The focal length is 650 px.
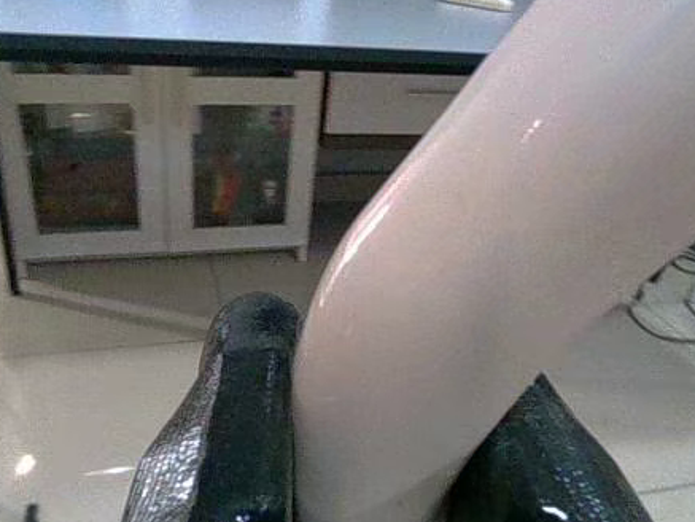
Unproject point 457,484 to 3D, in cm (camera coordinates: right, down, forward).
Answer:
(1.2, 2.4, 6.9)

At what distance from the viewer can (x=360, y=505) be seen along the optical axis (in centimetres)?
6.8

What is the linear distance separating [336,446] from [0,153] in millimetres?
1331

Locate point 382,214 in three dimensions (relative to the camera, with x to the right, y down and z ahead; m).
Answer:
(0.003, -0.005, 0.063)

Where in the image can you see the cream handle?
(514, 261)

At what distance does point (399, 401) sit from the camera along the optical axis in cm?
6.1

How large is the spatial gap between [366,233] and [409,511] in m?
0.031

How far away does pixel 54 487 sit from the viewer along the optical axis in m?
0.919

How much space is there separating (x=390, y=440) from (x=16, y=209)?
1385mm

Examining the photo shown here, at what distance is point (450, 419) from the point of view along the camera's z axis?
62mm

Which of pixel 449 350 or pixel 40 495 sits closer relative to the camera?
pixel 449 350

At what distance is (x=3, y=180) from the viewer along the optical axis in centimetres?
122.3

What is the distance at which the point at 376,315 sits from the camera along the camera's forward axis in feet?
0.196

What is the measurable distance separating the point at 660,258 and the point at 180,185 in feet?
4.419

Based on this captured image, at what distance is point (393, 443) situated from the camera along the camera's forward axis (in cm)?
6.3

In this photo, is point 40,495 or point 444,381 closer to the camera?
point 444,381

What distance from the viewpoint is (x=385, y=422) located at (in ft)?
0.205
